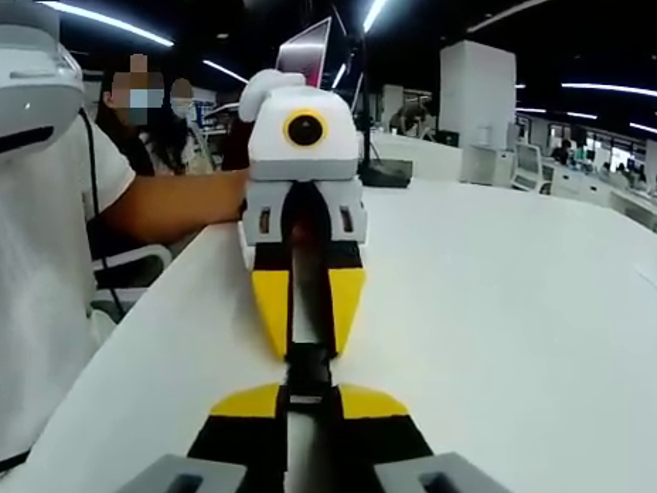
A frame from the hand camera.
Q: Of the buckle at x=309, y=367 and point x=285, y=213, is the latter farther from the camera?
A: Yes.
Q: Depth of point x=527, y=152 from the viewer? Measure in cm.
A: 251.0 cm.
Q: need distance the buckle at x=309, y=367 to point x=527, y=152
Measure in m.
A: 3.315 m.
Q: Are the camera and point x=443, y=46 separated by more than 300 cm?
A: Yes.
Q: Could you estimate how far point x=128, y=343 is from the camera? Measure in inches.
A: 5.7 in.
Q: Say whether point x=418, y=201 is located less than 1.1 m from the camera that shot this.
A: Yes.
